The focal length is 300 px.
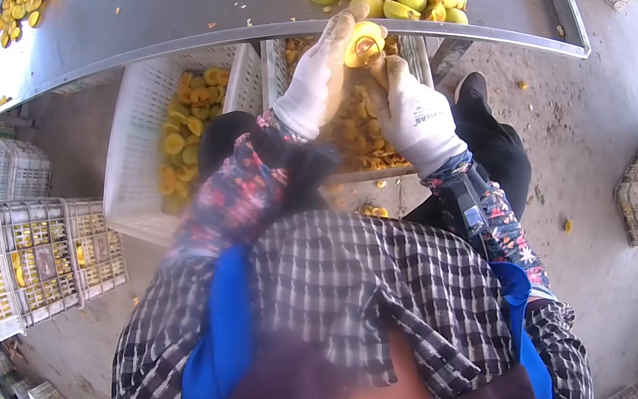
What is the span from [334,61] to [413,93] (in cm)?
10.0

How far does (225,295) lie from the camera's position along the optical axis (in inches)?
8.72

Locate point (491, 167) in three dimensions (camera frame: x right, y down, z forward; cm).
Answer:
(23.2, -3.9, 34.9)

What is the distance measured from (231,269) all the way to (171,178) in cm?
72.7

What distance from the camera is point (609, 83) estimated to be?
2.196ft

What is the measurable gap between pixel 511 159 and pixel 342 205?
522mm

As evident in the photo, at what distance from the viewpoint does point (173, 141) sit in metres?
0.776

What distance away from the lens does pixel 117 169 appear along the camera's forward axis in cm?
68.1

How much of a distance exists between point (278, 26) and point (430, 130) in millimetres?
280

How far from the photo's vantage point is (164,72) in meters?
0.780

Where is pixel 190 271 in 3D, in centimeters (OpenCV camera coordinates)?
(-11.5, 6.6, 24.3)

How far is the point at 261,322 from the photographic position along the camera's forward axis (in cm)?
19.9

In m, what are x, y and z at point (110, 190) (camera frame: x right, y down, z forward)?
(-0.579, -0.010, 0.670)

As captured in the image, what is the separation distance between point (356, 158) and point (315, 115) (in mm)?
388

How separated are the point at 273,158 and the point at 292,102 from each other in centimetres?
6.3

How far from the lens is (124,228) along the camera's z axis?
63.5cm

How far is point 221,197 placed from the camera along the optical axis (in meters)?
0.319

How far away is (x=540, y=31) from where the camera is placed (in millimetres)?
380
